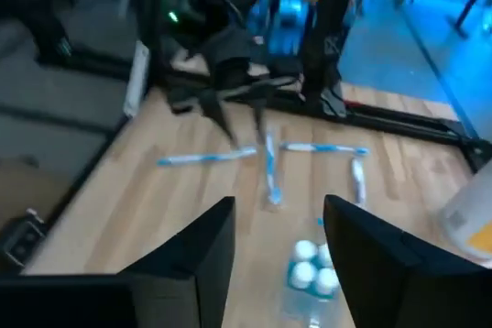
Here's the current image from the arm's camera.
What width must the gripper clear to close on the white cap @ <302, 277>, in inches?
roughly 1.0 inches

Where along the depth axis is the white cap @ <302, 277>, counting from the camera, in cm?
roughly 32.1 centimeters

